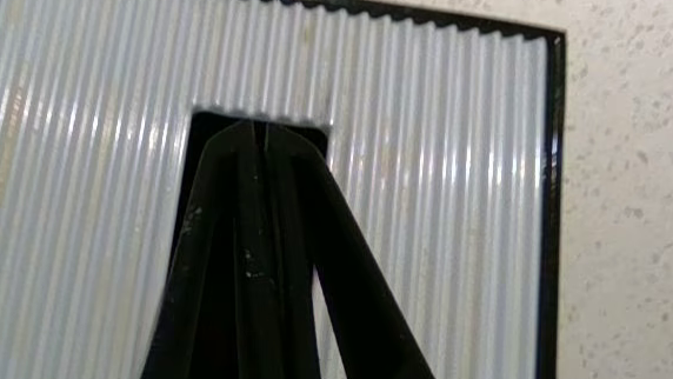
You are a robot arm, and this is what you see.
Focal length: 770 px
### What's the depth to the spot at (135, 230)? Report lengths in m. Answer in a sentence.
The spot at (135, 230) appears at a camera distance of 0.161 metres.

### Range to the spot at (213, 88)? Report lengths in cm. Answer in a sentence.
The distance between the lens and the spot at (213, 88) is 17.0 centimetres.

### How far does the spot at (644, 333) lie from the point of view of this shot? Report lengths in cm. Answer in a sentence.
In camera coordinates, the spot at (644, 333) has a depth of 33.3 centimetres.

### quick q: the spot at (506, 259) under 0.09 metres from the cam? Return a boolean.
false

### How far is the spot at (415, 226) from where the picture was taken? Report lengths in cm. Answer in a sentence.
From where the picture was taken, the spot at (415, 226) is about 17.2 centimetres away.

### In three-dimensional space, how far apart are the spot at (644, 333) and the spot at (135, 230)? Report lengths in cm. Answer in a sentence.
The distance of the spot at (644, 333) from the spot at (135, 230) is about 24.3 centimetres.

